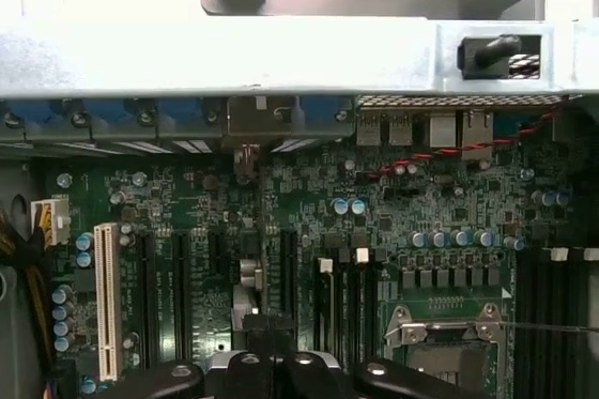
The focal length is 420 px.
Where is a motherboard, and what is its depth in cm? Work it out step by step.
Position in the image: (390, 265)
Edges: (53, 290), (516, 265)
Span in pixels = √((516 - 53)² + (290 - 265)²) = 464 px
Real span ≈ 27.3 cm
Depth = focal length · real span / span in pixels = 420 · 27.3 / 464 = 24.7 cm
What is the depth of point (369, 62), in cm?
9.3
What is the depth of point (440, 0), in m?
0.260
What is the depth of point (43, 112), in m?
0.118
